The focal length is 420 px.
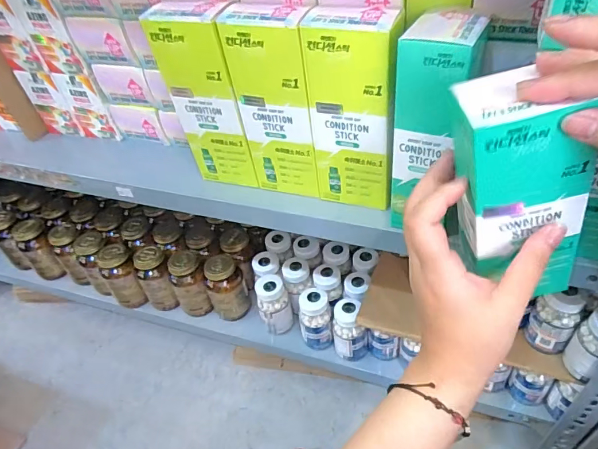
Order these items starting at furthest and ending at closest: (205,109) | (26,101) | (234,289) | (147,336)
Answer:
(147,336) > (234,289) > (26,101) > (205,109)

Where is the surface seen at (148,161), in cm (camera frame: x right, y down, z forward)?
(-19.5, -8.3, 58.7)

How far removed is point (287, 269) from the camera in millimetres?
651

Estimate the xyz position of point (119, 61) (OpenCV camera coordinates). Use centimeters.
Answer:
(-19.3, -17.8, 49.4)

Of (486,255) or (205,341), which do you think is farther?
(205,341)

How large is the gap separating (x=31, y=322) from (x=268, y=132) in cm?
81.7

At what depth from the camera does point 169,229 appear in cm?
75.9

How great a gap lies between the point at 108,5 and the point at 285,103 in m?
0.216

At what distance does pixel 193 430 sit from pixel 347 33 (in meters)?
0.664

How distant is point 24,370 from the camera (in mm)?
845

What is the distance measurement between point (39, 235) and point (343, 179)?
62.6 cm

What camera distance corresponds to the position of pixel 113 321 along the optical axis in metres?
0.921

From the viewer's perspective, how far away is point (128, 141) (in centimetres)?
58.1

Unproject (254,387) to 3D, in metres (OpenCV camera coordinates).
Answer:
(-0.075, 0.291, 0.752)

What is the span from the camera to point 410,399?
27.8 cm

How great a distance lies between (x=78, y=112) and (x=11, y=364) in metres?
0.560

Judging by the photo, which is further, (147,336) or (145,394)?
(147,336)

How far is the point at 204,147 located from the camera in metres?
0.457

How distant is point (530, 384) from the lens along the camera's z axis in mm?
504

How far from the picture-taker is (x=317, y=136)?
0.387 m

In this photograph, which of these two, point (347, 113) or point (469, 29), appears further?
point (347, 113)

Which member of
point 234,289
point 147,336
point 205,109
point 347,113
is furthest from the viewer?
point 147,336

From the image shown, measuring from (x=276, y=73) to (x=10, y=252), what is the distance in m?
0.716
